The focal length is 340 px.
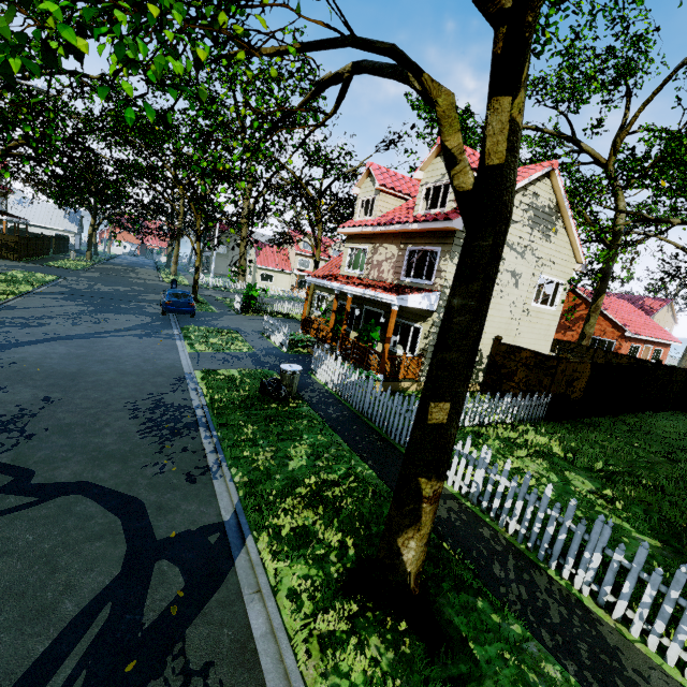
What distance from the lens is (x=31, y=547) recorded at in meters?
4.23

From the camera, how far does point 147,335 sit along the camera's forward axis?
1478 cm

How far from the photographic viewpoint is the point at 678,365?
141ft

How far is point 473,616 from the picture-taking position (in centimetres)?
433

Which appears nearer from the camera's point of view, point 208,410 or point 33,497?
point 33,497

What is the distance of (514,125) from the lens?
3.61 meters

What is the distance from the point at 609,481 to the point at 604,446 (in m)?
3.00

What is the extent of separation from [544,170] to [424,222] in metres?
5.14

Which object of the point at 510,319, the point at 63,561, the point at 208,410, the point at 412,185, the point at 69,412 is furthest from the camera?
the point at 412,185

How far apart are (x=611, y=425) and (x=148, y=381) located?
16.7m

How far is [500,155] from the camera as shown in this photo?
3615 mm

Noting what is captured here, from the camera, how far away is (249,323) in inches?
843

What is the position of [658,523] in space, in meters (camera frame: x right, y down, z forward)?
(6.49, 3.70, 7.07)

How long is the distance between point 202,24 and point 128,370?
961cm

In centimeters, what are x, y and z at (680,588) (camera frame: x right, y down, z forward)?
(404, 295, 412)

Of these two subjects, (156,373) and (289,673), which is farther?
(156,373)

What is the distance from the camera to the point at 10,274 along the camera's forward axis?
2288cm

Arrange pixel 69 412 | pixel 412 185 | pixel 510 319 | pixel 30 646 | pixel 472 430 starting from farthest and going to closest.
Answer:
pixel 412 185, pixel 510 319, pixel 472 430, pixel 69 412, pixel 30 646

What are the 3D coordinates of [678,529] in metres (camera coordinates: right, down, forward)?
(6.80, 3.77, 6.96)

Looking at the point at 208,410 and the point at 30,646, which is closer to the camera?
the point at 30,646

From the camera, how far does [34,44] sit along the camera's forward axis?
7.02 feet

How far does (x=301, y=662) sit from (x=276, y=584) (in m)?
0.93

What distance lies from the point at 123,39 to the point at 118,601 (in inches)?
212
